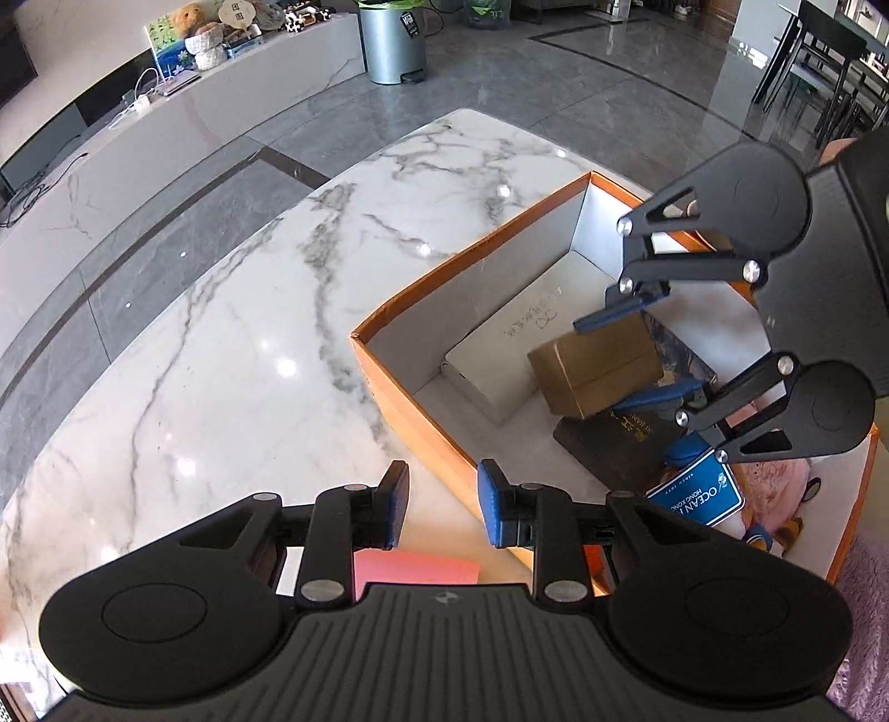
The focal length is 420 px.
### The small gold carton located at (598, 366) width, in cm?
4.2 centimetres

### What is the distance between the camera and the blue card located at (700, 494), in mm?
190 millimetres

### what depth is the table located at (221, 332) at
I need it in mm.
345 millimetres

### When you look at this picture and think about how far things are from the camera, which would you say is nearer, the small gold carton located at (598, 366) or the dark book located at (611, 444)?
the small gold carton

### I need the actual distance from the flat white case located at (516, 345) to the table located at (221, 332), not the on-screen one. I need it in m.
0.264 metres

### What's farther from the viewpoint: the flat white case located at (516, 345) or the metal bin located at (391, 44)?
the metal bin

